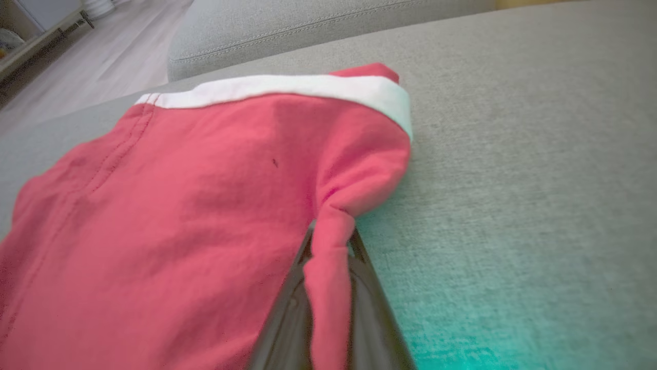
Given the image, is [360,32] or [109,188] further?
[360,32]

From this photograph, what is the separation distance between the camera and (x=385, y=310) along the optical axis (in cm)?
6.3

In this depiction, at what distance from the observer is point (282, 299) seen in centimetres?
6.7

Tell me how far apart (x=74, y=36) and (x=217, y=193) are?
3220mm

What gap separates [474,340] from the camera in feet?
0.257

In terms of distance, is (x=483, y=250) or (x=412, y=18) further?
(x=412, y=18)

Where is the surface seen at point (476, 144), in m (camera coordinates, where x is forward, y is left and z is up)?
(0.121, -0.071, 0.029)

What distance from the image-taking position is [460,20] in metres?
0.216

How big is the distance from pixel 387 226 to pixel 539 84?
129 mm

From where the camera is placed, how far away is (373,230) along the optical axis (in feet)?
0.341

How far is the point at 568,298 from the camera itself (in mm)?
80

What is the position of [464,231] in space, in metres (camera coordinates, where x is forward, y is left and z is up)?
(0.098, -0.053, -0.010)

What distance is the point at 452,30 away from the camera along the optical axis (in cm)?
20.3

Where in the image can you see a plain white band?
(287, 87)

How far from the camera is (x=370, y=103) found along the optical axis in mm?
102

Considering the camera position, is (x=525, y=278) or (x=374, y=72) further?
(x=374, y=72)

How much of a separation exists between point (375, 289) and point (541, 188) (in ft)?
0.289

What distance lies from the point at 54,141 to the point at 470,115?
323 mm
